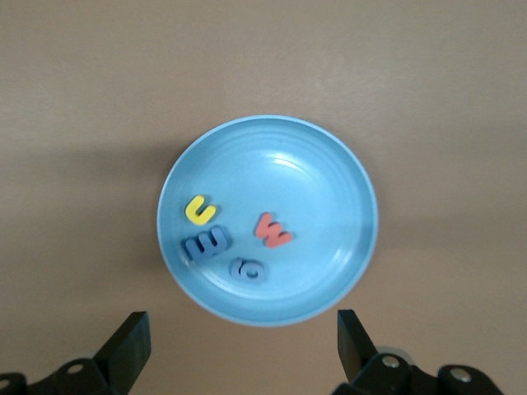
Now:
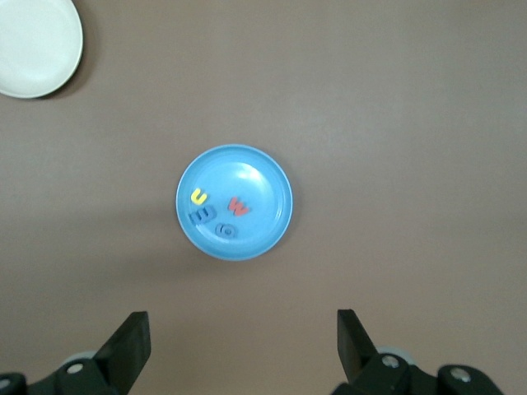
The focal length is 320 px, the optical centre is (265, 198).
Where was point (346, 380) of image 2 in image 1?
on the gripper
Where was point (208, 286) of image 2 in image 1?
[215, 356]
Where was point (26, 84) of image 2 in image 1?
out of view
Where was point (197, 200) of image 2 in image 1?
[197, 216]
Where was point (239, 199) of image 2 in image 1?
[274, 217]
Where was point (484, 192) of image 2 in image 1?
out of view
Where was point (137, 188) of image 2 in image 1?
[84, 191]
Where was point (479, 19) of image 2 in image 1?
out of view
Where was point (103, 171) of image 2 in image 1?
[18, 157]
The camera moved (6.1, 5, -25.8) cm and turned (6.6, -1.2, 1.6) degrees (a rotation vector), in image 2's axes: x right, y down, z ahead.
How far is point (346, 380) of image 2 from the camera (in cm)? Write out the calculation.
In image 1: it moves with the camera, so can't triangulate
Estimated depth ~ 59.9 cm
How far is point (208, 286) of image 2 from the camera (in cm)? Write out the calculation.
In image 1: (215, 356)
Lens distortion: small
Corrected for the turn = (215, 356) rotated by (-6.6, 1.2, -1.6) degrees = (224, 406)
Shift in y = 406 - 286 = 120 px
Pixels from centre = 406 - 198 = 208 px
Depth = (focal length * move down - pixels from centre * move ahead) / shift = (320 * 5 - 208 * (-25.8)) / 120 = (1600 - (-5366.4)) / 120 = 6966.4 / 120 = 58.1 cm
